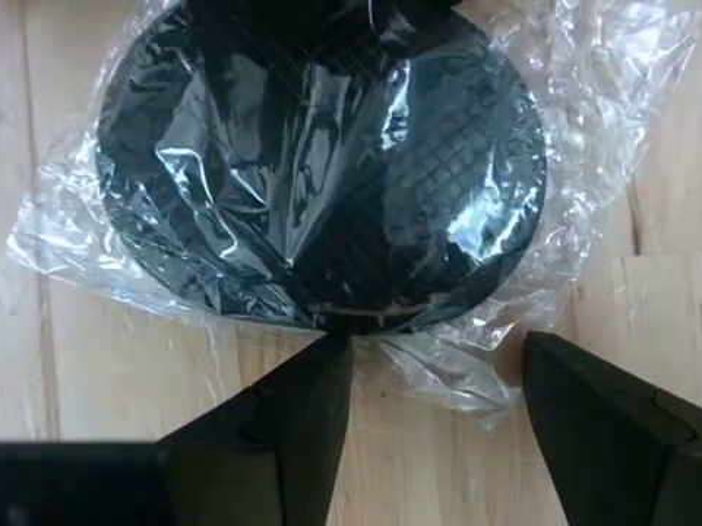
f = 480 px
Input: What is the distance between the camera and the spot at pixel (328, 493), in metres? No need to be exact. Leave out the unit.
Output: 0.09
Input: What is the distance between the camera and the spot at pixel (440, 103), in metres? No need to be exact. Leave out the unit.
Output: 0.09
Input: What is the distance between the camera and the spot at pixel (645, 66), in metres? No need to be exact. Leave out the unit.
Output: 0.10
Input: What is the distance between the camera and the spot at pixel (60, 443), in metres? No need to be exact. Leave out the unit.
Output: 0.04
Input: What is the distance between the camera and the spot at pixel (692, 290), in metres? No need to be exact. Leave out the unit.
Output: 0.10
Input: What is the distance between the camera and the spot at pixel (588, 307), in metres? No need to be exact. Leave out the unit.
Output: 0.10
